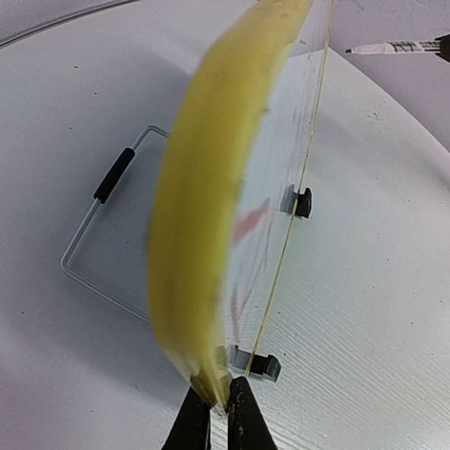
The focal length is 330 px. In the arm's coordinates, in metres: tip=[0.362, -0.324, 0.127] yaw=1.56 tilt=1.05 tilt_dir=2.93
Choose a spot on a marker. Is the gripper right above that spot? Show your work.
Marker: at (395, 47)
Where the gripper would land: (162, 396)
Offset right in the image ≈ 0.132 m
Offset up in the image ≈ 0.229 m
Image right, in the arm's axes = (cos(yaw), sin(yaw)) = (cos(1.56), sin(1.56)) = (0.011, 1.000)
Image up, in the arm's axes = (-sin(yaw), cos(yaw)) = (-1.000, 0.011)
Move = offset right × image right + offset up × image up = 0.132 × (0.011, 1.000) + 0.229 × (-1.000, 0.011) = (-0.228, 0.135) m
Target = tip + move = (0.362, -0.324) + (-0.228, 0.135) = (0.134, -0.189) m
Distance to move = √((-0.228)² + 0.135²) = 0.265 m
Lined up (within 0.02 m)? 0.265 ≥ 0.02, so no
